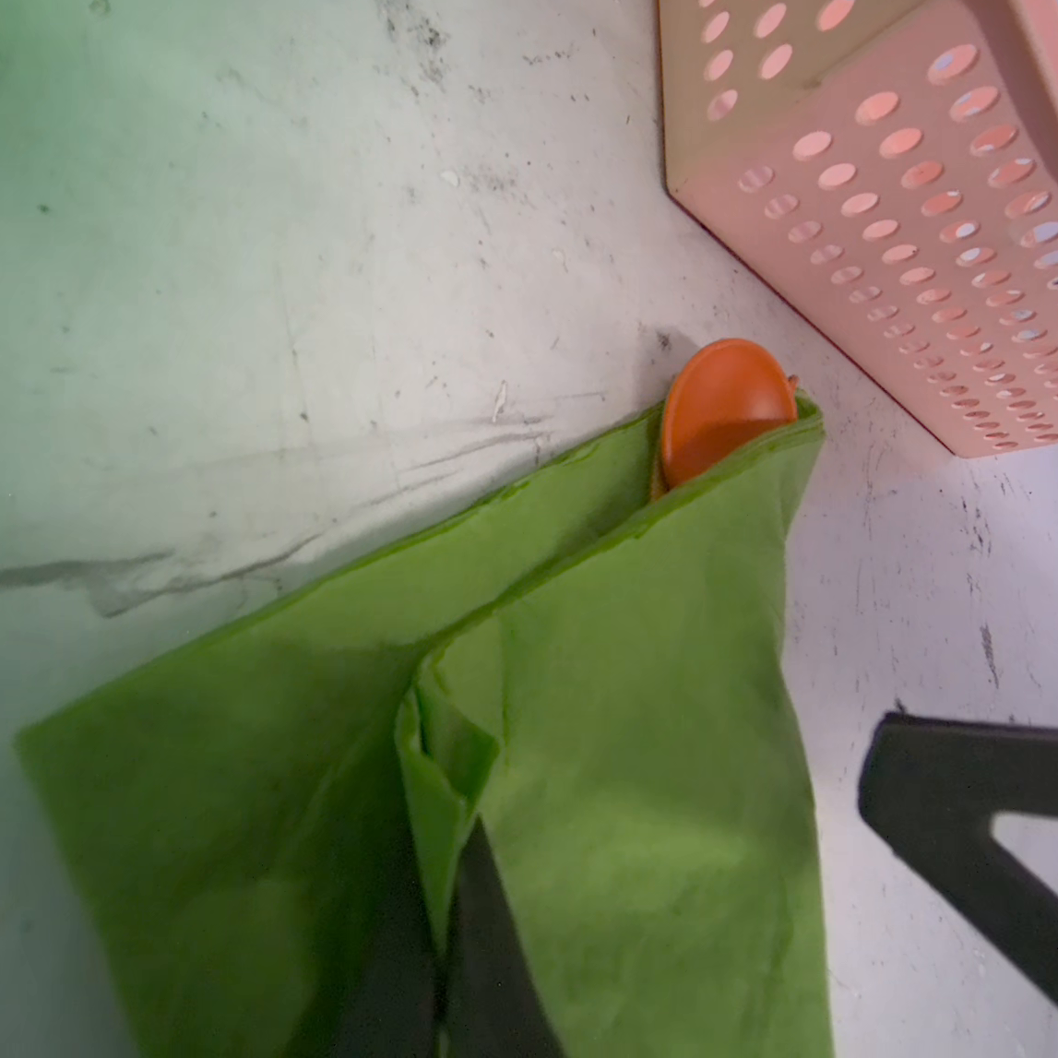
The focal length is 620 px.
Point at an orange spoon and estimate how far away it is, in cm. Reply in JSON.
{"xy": [722, 401], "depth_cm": 15.5}
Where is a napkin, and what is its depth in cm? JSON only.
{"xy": [632, 718], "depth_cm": 12.4}
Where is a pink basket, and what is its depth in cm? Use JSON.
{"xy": [921, 219], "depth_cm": 18.7}
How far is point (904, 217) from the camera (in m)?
0.187
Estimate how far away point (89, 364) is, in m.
0.086
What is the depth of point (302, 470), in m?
0.102
